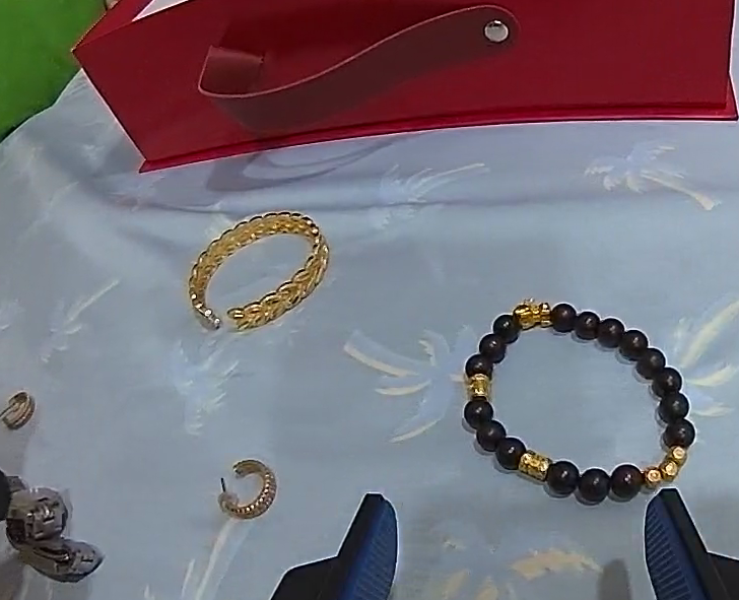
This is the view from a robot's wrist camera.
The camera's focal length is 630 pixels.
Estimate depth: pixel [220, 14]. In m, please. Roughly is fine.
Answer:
~0.26 m
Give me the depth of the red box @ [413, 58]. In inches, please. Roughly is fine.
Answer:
~10 in
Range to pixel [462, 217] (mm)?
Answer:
~232 mm
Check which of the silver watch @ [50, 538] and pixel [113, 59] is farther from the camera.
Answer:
pixel [113, 59]
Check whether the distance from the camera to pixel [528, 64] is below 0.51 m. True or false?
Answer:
true
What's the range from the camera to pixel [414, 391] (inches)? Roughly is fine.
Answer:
~7 in
